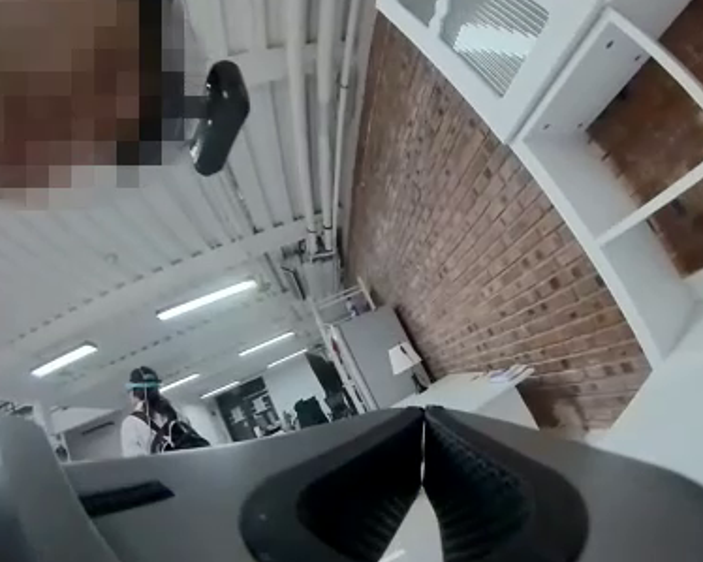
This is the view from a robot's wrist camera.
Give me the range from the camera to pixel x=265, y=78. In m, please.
1.545 m
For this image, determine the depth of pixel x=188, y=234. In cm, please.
285.5 cm
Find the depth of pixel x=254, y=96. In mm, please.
1815 mm
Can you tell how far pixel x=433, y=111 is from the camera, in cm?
108.1 cm
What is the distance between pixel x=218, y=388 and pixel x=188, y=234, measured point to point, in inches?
127.8 in
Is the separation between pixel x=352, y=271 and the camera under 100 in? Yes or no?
no
